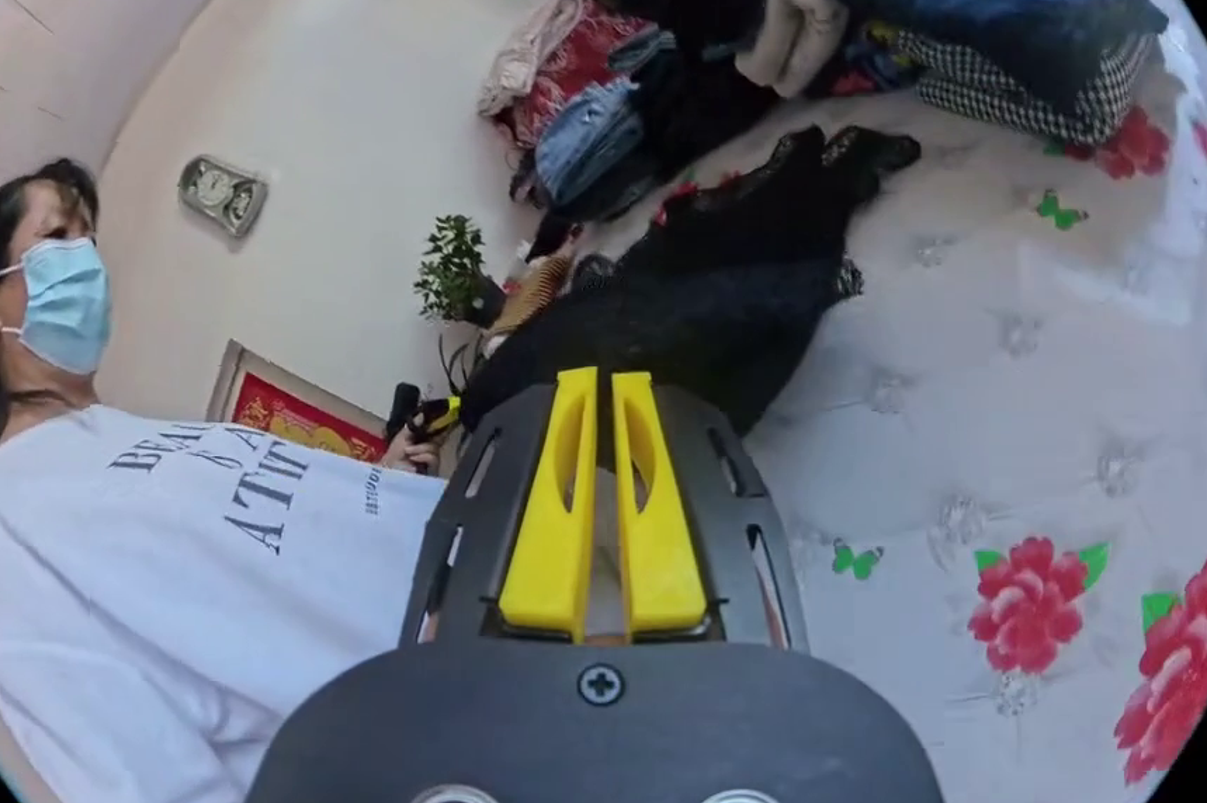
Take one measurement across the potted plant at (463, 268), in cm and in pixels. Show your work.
Physical span ≈ 41.0 cm
Endpoints: (454, 320), (472, 222)
Span in pixels = sqrt((472 - 454)^2 + (320 - 222)^2) = 100 px
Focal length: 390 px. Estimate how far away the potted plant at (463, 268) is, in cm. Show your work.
Depth = focal length * physical span / span in pixels = 390 * 41.0 / 100 = 159.9 cm
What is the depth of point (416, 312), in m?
1.907
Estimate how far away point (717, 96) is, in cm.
68.0
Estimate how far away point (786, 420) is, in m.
0.369
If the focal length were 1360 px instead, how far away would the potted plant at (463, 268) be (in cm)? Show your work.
Depth = focal length * physical span / span in pixels = 1360 * 41.0 / 100 = 557.6 cm
